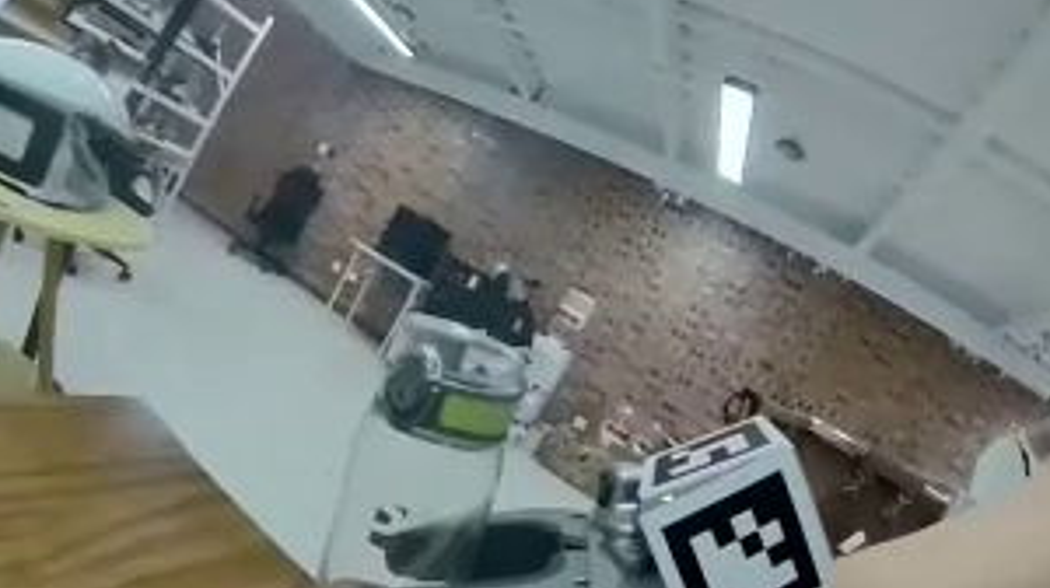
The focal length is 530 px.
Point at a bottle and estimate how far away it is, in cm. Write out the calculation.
Position in the image: (418, 491)
Endpoints: (349, 469), (491, 506)
Size in the image = sqrt((491 - 349)**2 + (506 - 469)**2) = 147 px
Physical size ~ 6.6 cm
Depth = focal length * physical size / size in the image = 530 * 6.6 / 147 = 23.8 cm
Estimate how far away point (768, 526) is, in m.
0.183
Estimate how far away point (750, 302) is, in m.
3.932
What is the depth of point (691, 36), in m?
2.790
